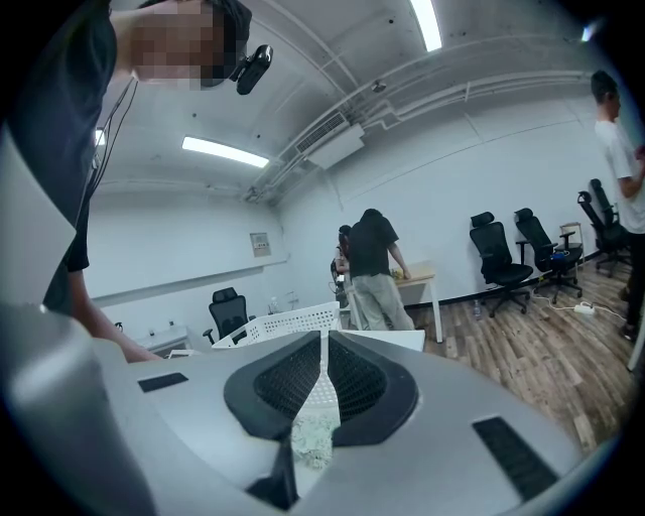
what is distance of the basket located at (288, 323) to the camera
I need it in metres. About 0.55 metres
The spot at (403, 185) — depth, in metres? About 2.13 metres
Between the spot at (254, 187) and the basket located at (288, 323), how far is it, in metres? About 2.89 metres
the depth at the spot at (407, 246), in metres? About 2.22 metres
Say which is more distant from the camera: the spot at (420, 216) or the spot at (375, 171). The spot at (375, 171)
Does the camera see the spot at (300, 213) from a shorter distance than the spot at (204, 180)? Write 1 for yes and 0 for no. 0
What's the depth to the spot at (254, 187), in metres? About 2.65 metres
